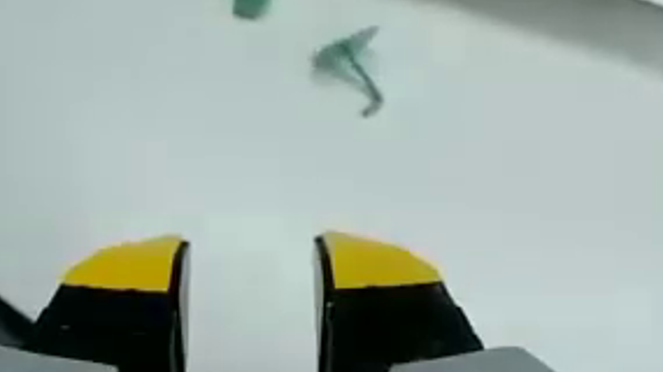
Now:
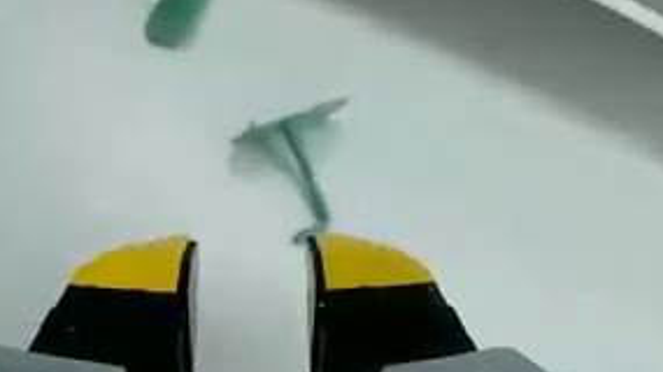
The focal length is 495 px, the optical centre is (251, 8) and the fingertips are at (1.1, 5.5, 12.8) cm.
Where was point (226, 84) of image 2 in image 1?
[299, 35]
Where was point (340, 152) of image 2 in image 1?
[385, 73]
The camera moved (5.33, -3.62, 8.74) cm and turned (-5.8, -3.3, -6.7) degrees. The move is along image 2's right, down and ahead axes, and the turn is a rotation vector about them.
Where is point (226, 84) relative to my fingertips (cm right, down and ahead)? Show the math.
In image 1: (299, 35)
Lens distortion: small
Corrected for the turn = (299, 35) rotated by (5.8, 3.3, 6.7) degrees = (327, -8)
Shift in x = 327 - 226 = 101 px
Pixels from centre = 327 - 251 = 76 px
Depth = (focal length × move right - pixels from centre × move ahead) / shift = (495 × 5.33 - 76 × 8.74) / 101 = (2638.35 - 664.24) / 101 = 1974.11 / 101 = 19.5 cm
Right of the camera = (x - centre x) × depth / focal length = (226 - 251) × 19.5 / 495 = -1.0 cm
Down from the camera = (y - centre y) × depth / focal length = (84 - 8) × 19.5 / 495 = 3.0 cm
Offset = (right, down, depth) - fingertips = (-1.0, 3.0, 19.5) - (1.1, 5.5, 12.8) = (-2.1, -2.5, 6.7) cm
If I closed now, would that point be between the fingertips? no
